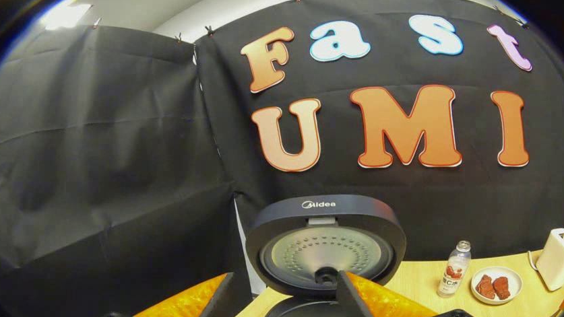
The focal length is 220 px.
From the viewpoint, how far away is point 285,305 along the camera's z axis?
0.322 metres

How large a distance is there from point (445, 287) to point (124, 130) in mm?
1212

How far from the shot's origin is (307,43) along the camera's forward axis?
787 mm

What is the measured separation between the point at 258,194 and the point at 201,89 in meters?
0.758

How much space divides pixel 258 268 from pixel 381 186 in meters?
0.573

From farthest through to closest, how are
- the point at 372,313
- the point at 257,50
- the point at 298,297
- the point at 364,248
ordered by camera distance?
the point at 257,50, the point at 298,297, the point at 364,248, the point at 372,313

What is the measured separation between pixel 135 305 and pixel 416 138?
1.203 meters

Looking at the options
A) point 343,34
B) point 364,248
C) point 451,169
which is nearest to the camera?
point 364,248

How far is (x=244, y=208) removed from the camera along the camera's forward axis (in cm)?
112.1

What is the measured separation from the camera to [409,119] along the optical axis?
24.48 inches

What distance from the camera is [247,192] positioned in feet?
3.629

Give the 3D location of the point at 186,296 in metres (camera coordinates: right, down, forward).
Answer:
(-0.056, 0.087, 0.090)

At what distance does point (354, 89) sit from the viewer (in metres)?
0.716

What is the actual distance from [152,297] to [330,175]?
898 mm

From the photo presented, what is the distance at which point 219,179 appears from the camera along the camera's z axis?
105.1 centimetres

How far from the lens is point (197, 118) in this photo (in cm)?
104.3

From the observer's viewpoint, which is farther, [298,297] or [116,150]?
[116,150]

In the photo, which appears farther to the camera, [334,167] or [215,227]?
[215,227]

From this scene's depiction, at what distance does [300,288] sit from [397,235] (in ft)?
0.763

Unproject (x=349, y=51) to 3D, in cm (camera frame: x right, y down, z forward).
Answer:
(24.9, -47.5, 70.2)

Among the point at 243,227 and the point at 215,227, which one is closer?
the point at 215,227

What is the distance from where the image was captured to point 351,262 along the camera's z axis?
275 mm

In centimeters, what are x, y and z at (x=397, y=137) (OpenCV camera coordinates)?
(38.7, -9.3, 65.1)
